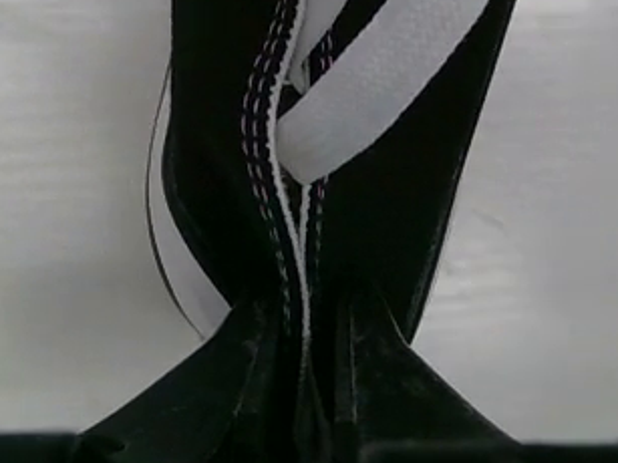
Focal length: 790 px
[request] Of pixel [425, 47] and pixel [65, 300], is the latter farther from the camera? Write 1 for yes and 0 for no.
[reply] 1
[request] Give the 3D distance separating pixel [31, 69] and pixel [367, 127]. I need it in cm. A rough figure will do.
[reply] Just about 8 centimeters.
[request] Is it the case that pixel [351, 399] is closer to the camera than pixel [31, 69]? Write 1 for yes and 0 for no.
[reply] 1
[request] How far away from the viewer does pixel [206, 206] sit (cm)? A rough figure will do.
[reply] It's roughly 14 centimeters from the lens.
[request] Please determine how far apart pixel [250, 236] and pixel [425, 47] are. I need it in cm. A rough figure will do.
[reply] The distance is about 4 centimeters.
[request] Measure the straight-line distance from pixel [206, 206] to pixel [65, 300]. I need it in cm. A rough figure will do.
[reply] roughly 6 centimeters
